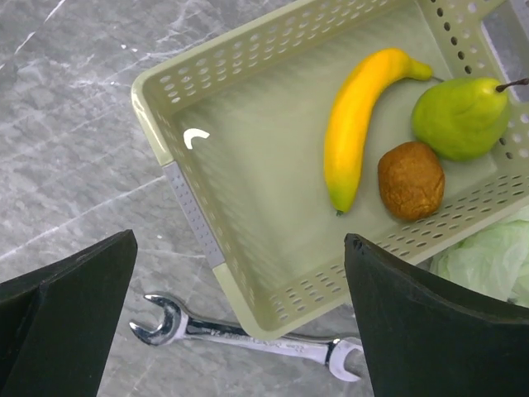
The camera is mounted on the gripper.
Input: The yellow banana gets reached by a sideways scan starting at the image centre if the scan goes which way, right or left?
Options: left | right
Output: right
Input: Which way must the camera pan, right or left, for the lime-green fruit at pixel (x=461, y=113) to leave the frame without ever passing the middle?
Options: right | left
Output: left
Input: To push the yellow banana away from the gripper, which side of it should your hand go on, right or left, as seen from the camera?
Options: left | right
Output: left
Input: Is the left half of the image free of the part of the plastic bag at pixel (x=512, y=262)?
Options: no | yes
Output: yes
